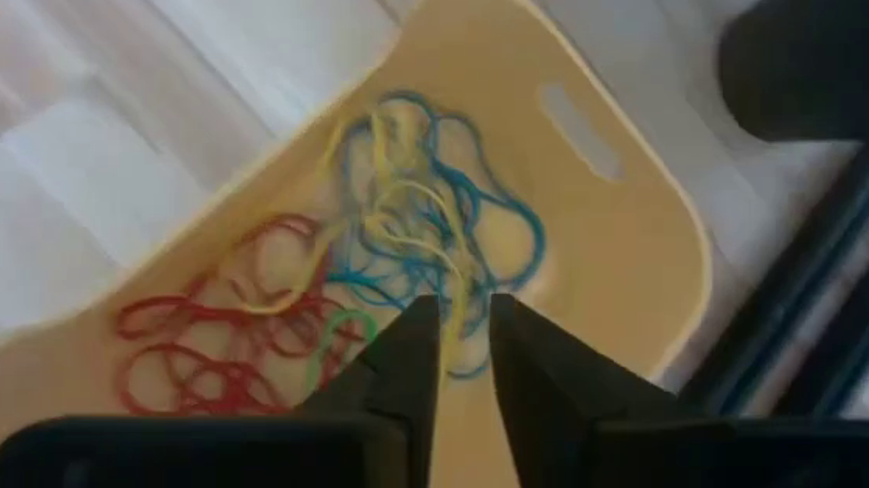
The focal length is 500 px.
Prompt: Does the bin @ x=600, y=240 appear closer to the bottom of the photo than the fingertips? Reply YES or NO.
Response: NO

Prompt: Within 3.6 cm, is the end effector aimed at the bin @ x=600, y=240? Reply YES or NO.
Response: NO

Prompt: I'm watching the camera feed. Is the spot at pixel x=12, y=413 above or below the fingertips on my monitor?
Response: below

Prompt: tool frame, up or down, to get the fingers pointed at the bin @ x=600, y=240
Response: down

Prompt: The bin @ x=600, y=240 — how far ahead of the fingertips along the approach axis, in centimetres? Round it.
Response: about 11 cm

